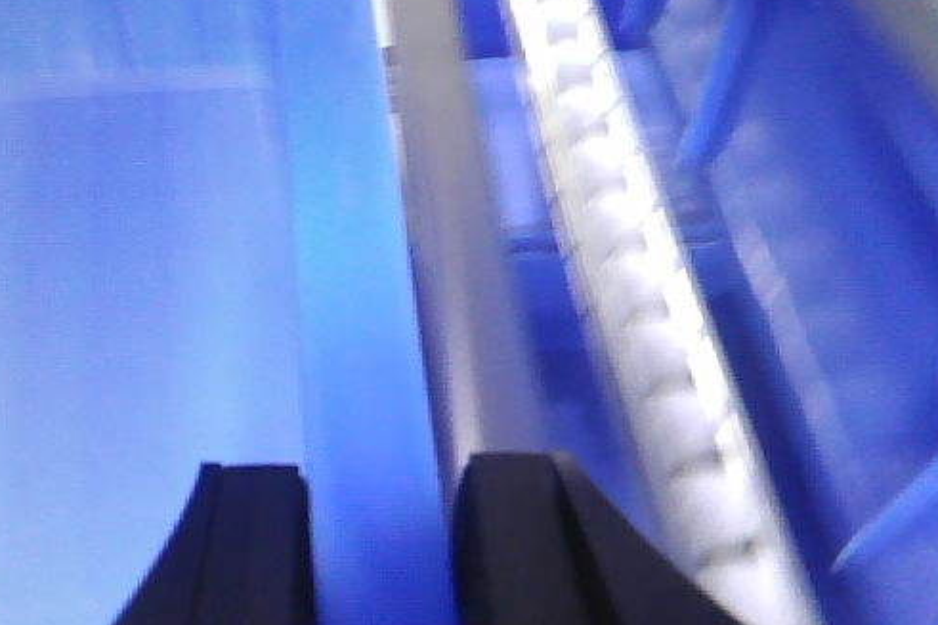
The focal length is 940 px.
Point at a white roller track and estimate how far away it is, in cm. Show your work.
Location: (629, 268)
Opposite edges: (573, 284), (680, 245)
Apparent span = √((680 − 573)² + (284 − 245)²) = 114 px
Real span ≈ 4.7 cm
Depth = focal length × real span / apparent span = 940 × 4.7 / 114 = 38.8 cm
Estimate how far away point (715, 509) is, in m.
0.331
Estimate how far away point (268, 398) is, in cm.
28.3
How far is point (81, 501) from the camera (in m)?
0.265
